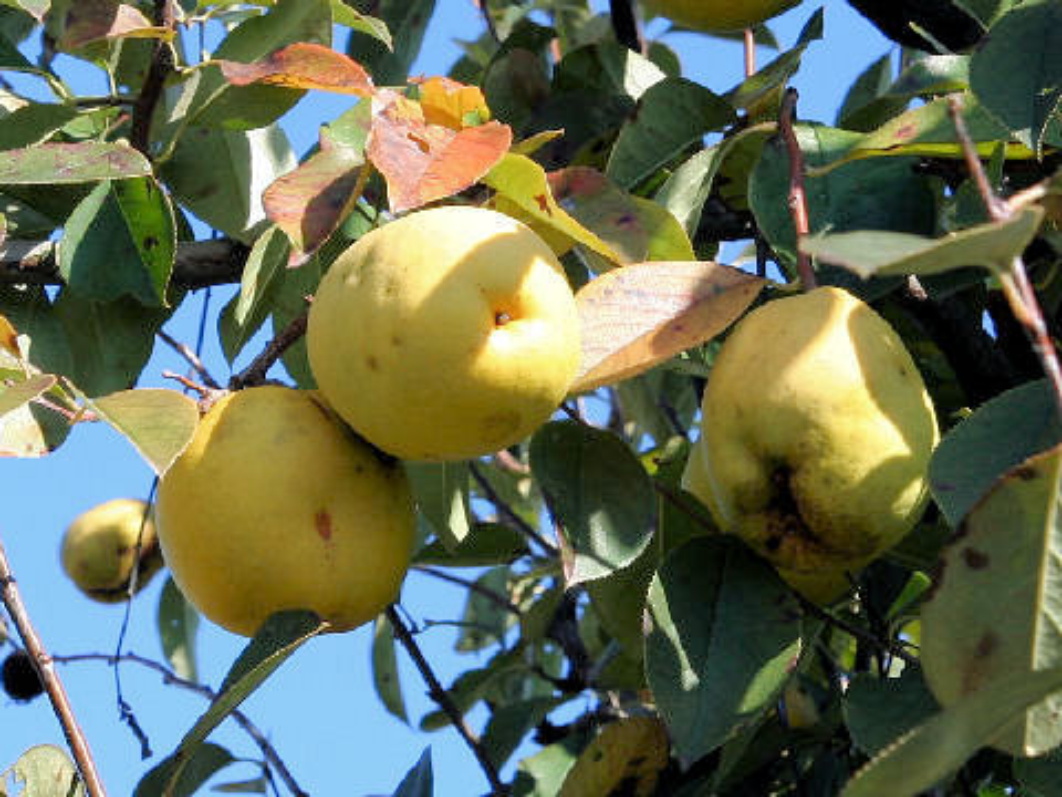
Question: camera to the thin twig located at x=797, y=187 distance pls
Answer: 0.874 meters

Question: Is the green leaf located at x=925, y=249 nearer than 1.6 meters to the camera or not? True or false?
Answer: true

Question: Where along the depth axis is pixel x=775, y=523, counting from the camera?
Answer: 0.825 meters

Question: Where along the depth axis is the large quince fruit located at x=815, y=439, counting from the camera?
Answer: 0.785 meters

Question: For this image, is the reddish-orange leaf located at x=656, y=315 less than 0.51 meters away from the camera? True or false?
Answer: false

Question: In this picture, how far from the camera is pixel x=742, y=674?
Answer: 0.839 meters

